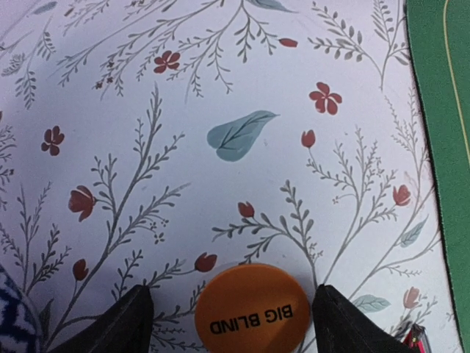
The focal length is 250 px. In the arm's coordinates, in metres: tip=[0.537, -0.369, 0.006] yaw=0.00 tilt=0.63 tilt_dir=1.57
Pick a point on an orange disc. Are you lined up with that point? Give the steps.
Orange disc: at (253, 308)
Where the gripper would land, going straight down: (233, 300)
Offset right in the image ≈ 0.008 m
Offset up in the image ≈ -0.004 m
Image right, in the arm's axes = (cos(yaw), sin(yaw)) = (cos(0.00), sin(0.00)) = (1.000, 0.000)
Image up, in the arm's axes = (-sin(yaw), cos(yaw)) = (0.000, 1.000)
Move = offset right × image right + offset up × image up = 0.008 × (1.000, 0.000) + (-0.004) × (0.000, 1.000) = (0.008, -0.004) m
New position = tip + move = (0.537, -0.369) + (0.008, -0.004) = (0.545, -0.373) m
Length of the move = √(0.008² + (-0.004)²) = 0.009 m
Lined up (within 0.02 m)? 0.009 < 0.02, so yes
